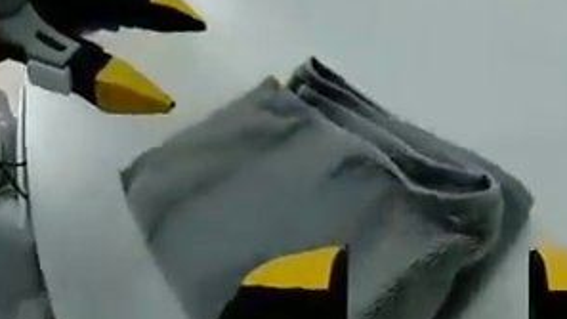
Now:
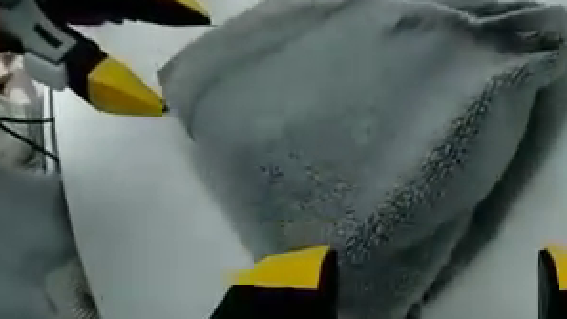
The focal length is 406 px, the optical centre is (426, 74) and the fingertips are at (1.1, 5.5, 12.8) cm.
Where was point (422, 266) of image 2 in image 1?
out of view
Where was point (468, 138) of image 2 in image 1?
[390, 309]
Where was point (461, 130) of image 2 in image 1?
[383, 304]
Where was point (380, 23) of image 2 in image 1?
[324, 162]
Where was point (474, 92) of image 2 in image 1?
[397, 269]
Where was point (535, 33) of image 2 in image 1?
[461, 211]
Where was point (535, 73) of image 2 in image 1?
[456, 255]
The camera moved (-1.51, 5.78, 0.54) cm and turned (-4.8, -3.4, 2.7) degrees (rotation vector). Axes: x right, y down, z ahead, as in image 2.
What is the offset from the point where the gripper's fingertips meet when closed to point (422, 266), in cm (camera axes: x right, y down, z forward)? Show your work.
Match in image 1: out of view, so can't triangulate
Depth: about 13.8 cm
Right of the camera: about -0.2 cm
Down from the camera: about 7.1 cm
From the fingertips = (right, down, depth) - fingertips = (-0.2, 7.1, 13.8) - (1.1, 5.5, 12.8) = (-1.3, 1.6, 1.0) cm
Between the fingers? maybe
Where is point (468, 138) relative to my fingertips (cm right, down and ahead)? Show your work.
Match in image 1: (390, 309)
Lens distortion: too large to triangulate
Depth: about 14.0 cm
Right of the camera = (x - centre x) * depth / focal length = (468 - 426) * 14.0 / 406 = 1.4 cm
Down from the camera = (y - centre y) * depth / focal length = (138 - 74) * 14.0 / 406 = 2.2 cm
From the fingertips = (right, down, depth) - fingertips = (1.4, 2.2, 14.0) - (1.1, 5.5, 12.8) = (0.3, -3.3, 1.2) cm
Between the fingers? no
